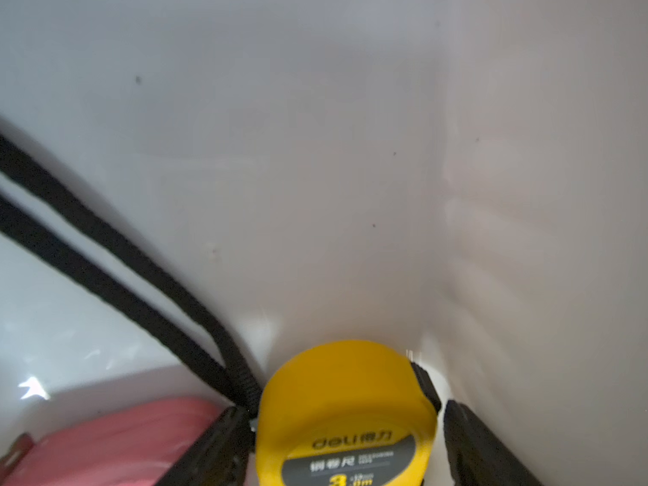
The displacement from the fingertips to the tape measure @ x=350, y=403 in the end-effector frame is 0.001 metres right, 0.020 metres up and 0.010 metres back.
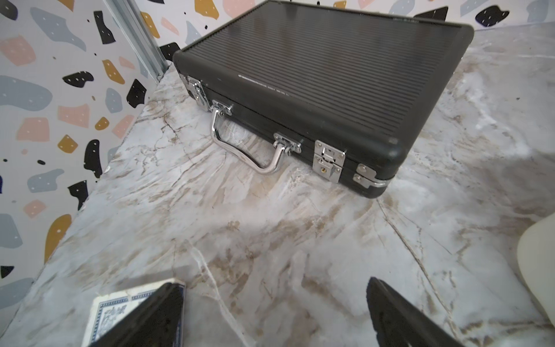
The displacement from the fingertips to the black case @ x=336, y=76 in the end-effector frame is 0.059 metres right, 0.087 metres up and 0.146 metres forward.
